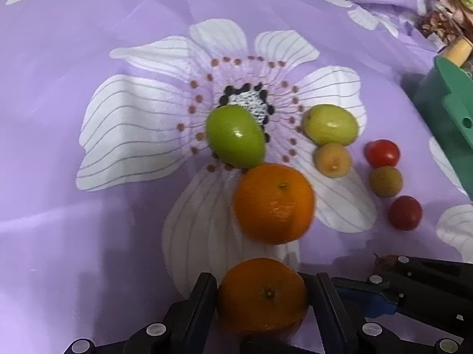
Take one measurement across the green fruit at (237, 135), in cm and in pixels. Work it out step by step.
Actual size ≈ 3.2 cm
Opposite edges: (211, 149), (258, 125)
Apparent size = √((258 - 211)² + (149 - 125)²) = 53 px
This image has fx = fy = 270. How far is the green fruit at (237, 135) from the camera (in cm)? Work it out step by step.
Distance = focal length · actual size / apparent size = 270 · 3.2 / 53 = 16.3 cm
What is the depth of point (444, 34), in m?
0.444
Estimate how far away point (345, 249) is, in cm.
17.7
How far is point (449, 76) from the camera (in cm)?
28.2
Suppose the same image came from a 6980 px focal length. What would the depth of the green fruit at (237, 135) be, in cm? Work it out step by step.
Distance = focal length · actual size / apparent size = 6980 · 3.2 / 53 = 421.4 cm
